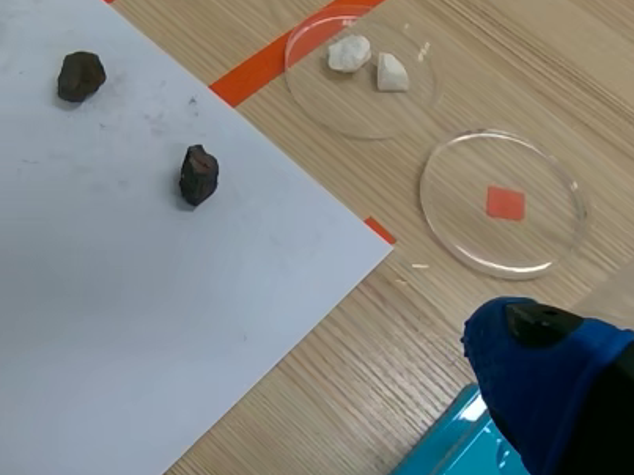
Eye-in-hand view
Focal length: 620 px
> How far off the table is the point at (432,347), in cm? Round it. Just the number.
0
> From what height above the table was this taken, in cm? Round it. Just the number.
27
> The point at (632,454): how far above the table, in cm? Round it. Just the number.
20
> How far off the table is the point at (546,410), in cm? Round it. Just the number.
19
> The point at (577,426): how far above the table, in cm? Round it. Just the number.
19
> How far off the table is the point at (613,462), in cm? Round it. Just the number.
19
